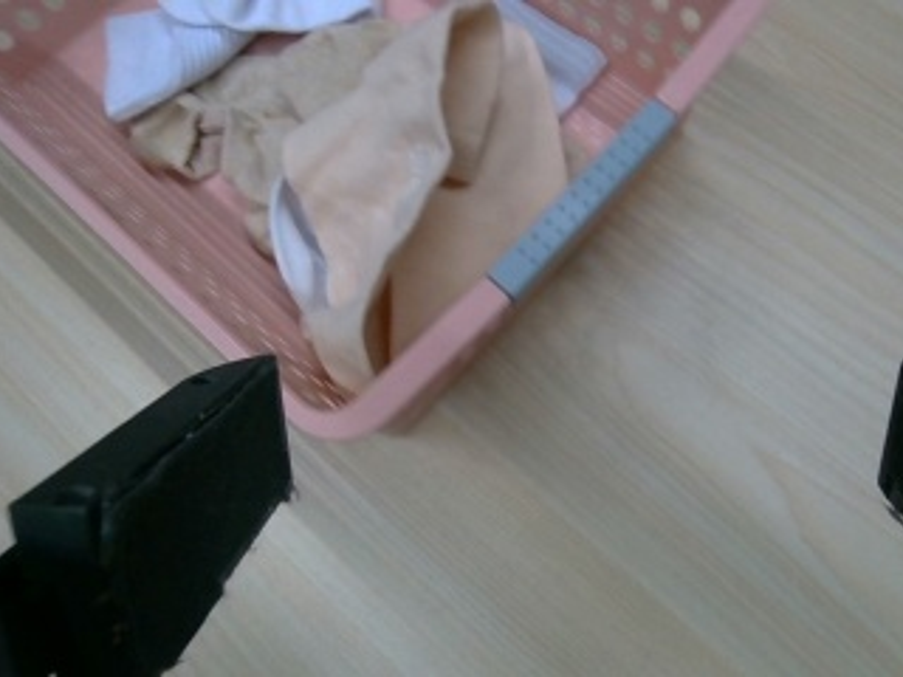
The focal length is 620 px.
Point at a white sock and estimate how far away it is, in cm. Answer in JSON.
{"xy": [167, 52], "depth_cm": 28.1}
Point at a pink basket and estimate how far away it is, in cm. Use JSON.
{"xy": [18, 49], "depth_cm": 28.8}
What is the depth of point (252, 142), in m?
0.27
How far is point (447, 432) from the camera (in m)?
0.25
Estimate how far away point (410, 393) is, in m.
0.17
